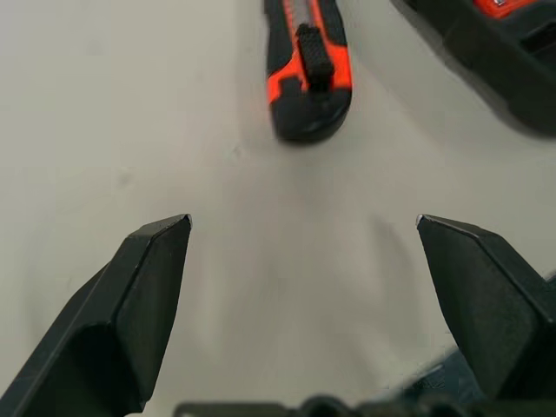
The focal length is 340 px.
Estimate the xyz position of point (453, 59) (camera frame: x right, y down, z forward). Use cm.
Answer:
(8.0, -6.9, 15.5)

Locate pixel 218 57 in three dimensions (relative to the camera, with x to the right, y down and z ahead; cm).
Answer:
(-2.8, -7.3, 16.3)

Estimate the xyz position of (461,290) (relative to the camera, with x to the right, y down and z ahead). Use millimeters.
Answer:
(43, 19, 80)

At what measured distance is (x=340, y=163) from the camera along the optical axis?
0.15 meters

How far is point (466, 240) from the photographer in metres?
0.08

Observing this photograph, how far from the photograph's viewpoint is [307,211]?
14.0cm

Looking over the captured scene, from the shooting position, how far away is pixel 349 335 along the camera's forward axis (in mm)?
126

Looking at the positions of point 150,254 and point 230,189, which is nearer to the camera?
point 150,254

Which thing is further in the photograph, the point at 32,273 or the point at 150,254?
the point at 32,273

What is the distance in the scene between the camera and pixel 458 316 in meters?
0.08

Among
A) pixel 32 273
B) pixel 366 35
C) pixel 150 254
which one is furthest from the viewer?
pixel 366 35

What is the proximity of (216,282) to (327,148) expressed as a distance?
7.2 centimetres

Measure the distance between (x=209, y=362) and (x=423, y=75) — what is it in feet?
0.49

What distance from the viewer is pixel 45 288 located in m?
0.13

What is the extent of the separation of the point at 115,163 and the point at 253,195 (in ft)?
0.20

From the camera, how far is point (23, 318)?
0.421 ft

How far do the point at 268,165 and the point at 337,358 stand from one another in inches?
3.15

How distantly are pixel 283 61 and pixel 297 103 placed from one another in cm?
2.3

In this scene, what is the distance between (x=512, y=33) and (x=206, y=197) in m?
0.14

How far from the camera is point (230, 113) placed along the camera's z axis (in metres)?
0.15

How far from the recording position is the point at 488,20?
137mm

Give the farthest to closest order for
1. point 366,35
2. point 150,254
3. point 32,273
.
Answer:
point 366,35 > point 32,273 > point 150,254
